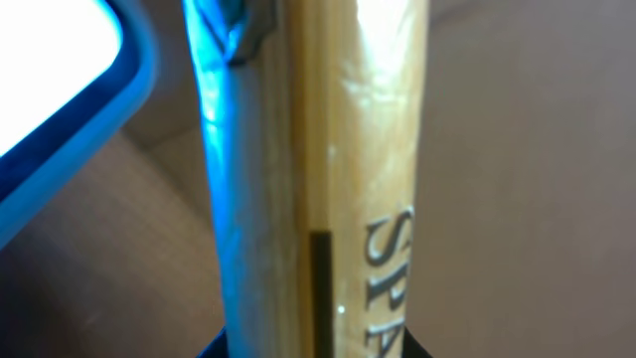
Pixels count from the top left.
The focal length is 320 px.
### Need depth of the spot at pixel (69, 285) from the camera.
Its depth is about 5.2 in.

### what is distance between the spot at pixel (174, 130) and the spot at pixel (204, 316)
~4.5 in

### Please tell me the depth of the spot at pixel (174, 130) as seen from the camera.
7.7 in, roughly.

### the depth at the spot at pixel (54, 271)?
5.1 in, roughly.

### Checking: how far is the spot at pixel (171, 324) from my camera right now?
I'd estimate 6.8 in.

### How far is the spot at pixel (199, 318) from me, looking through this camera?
It's about 7.5 in away.

